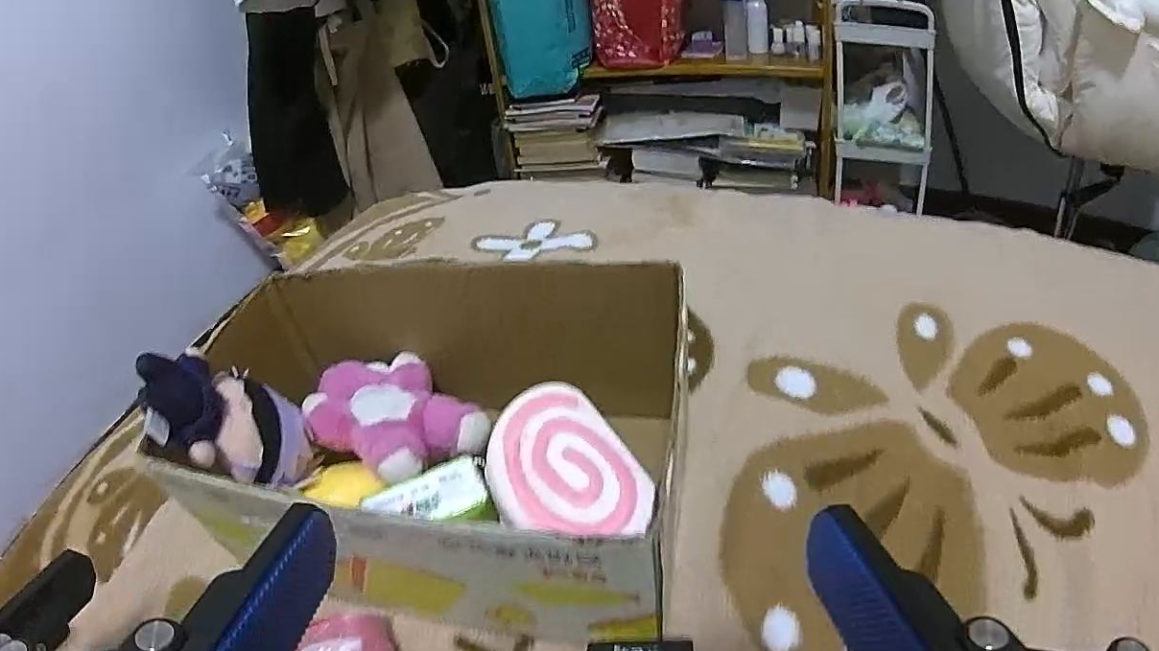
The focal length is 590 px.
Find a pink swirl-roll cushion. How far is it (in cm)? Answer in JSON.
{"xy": [568, 465], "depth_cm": 22.4}
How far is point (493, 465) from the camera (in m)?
0.225
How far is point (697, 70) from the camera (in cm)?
105.5
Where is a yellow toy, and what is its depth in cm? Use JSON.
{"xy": [342, 481], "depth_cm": 27.6}
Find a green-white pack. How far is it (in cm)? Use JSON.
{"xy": [434, 491], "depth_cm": 23.3}
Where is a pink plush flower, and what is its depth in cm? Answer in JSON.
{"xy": [390, 417], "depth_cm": 28.7}
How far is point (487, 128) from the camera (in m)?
1.263
